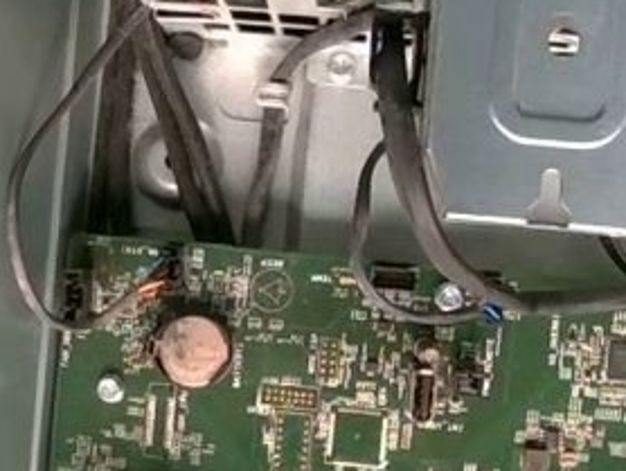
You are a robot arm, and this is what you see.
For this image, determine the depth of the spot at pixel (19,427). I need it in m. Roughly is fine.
~0.24 m
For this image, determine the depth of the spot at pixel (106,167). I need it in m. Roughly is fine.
~0.27 m
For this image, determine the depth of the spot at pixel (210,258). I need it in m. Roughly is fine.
~0.26 m
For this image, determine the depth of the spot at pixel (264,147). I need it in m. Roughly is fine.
~0.27 m
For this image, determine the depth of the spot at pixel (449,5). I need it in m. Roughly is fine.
~0.17 m
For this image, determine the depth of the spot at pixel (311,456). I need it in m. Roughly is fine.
~0.25 m
